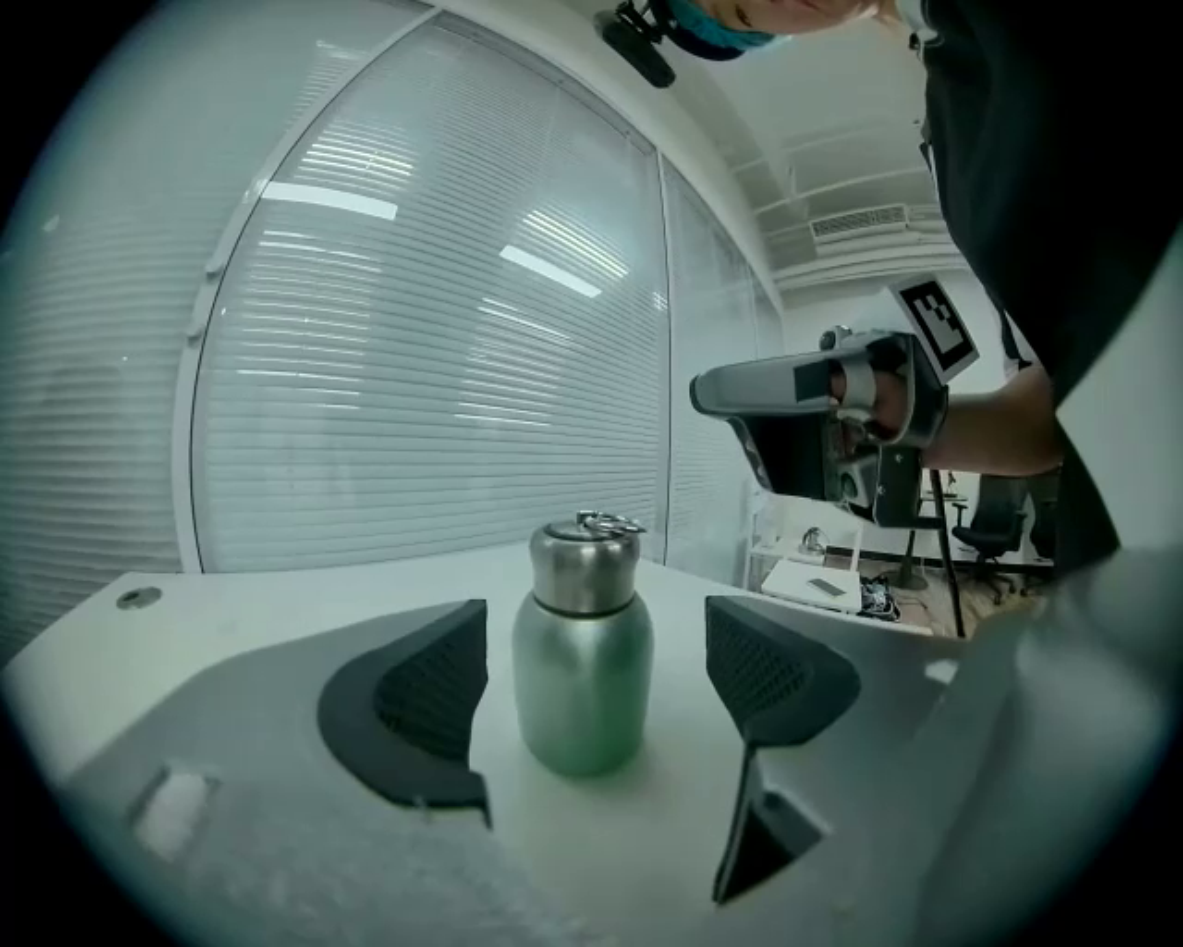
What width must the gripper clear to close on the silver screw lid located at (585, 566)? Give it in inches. Approximately 1.9 in
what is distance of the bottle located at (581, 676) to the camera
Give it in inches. Approximately 4.4 in
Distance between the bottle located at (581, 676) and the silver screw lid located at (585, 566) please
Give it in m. Approximately 0.054 m
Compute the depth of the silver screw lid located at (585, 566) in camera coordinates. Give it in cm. Approximately 11.7 cm
